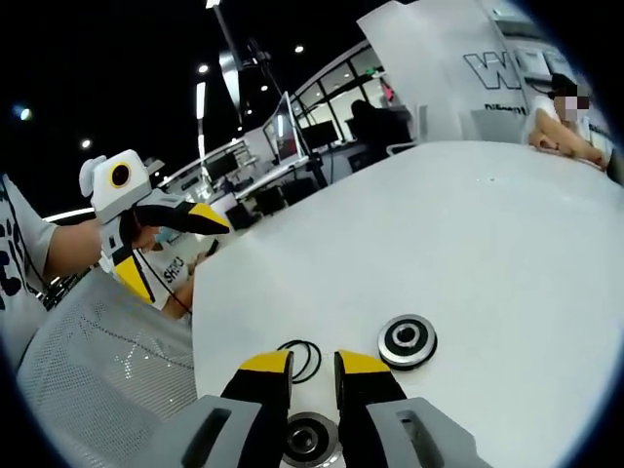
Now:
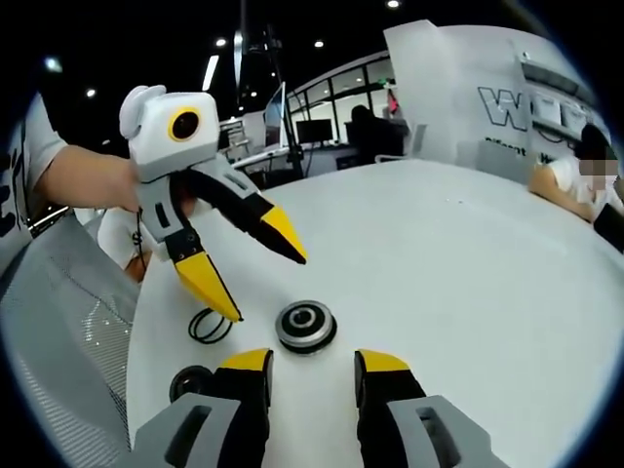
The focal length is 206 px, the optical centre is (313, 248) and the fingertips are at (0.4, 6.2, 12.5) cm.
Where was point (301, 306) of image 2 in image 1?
[399, 323]
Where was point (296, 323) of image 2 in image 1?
[399, 341]
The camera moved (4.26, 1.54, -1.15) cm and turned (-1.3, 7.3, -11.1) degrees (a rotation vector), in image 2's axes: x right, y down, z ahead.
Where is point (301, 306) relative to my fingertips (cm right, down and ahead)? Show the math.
Match in image 1: (399, 323)
Lens distortion: too large to triangulate
Depth by eye ≈ 15.2 cm
Right of the camera = (x − centre x) × depth / focal length = (301 − 313) × 15.2 / 206 = -0.9 cm
Down from the camera = (y − centre y) × depth / focal length = (306 − 248) × 15.2 / 206 = 4.3 cm
Offset = (right, down, depth) − fingertips = (-0.9, 4.3, 15.2) − (0.4, 6.2, 12.5) = (-1.3, -1.9, 2.7) cm
Is that point where the fingertips would close? no
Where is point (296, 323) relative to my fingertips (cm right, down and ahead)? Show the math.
Match in image 1: (399, 341)
Lens distortion: too large to triangulate
Depth by eye ≈ 13.7 cm
Right of the camera ≈ -1.2 cm
Down from the camera ≈ 5.2 cm
Offset = (right, down, depth) − fingertips = (-1.2, 5.2, 13.7) − (0.4, 6.2, 12.5) = (-1.6, -1.0, 1.2) cm
Is that point where the fingertips would close? maybe
